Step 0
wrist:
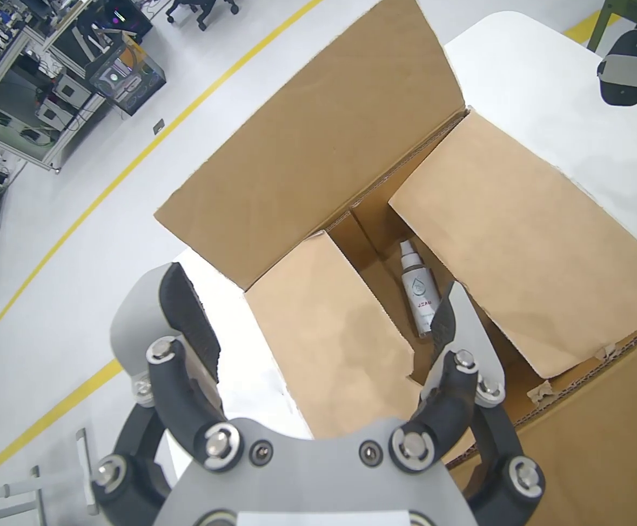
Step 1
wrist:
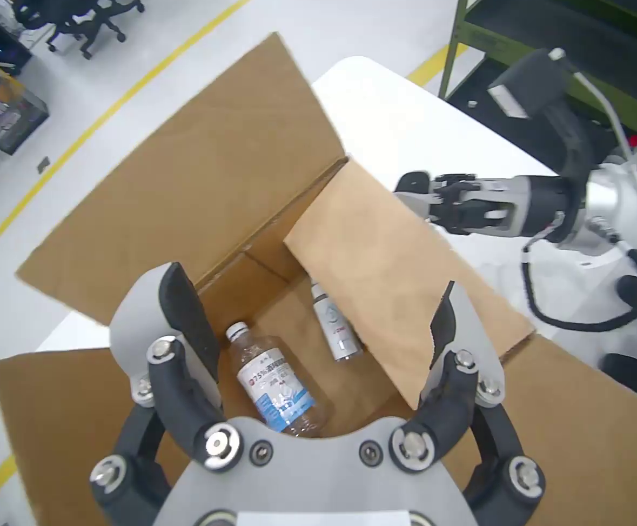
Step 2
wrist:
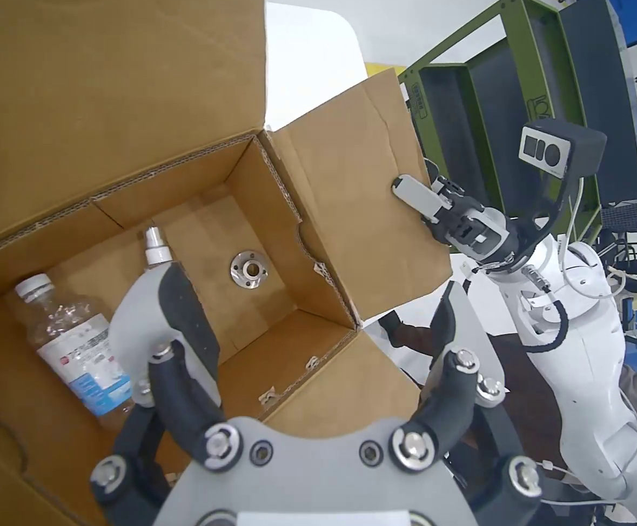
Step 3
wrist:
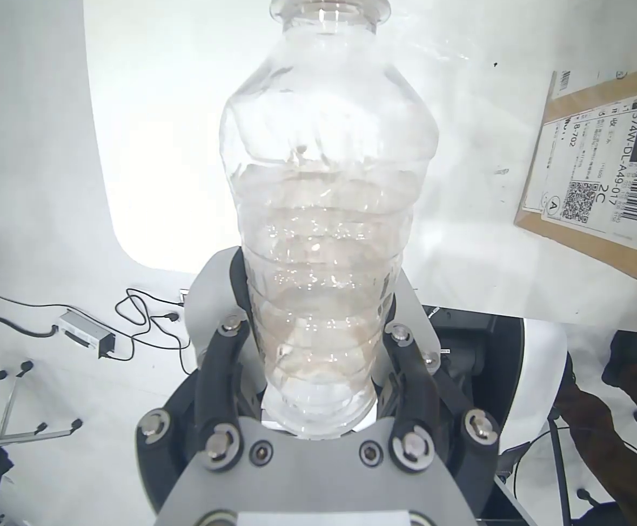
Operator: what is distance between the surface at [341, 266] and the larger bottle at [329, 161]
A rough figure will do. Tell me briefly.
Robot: 3 cm or so.
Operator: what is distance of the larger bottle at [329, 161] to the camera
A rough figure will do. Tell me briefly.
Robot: 7 cm from the camera.
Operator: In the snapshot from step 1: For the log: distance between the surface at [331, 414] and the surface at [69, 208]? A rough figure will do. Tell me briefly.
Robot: Estimated: 198 cm.
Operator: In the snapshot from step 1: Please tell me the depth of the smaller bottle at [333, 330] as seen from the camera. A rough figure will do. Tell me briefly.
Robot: 35 cm.
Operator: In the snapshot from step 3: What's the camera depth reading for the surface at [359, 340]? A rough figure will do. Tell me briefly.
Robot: The surface at [359, 340] sits about 9 cm away.
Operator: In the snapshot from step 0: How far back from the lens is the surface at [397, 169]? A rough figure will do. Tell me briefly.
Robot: It's 28 cm away.
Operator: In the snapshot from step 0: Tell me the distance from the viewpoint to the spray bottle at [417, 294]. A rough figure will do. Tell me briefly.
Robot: 34 cm from the camera.
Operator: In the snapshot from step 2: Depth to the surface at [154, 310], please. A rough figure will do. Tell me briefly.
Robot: It's 9 cm away.
